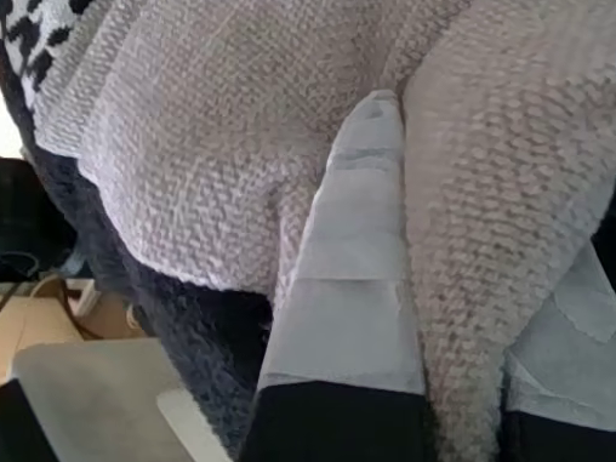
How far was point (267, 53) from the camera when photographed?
123mm

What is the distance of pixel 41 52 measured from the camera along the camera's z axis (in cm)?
15.4

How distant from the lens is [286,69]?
0.121 m

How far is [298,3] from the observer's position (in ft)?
0.406
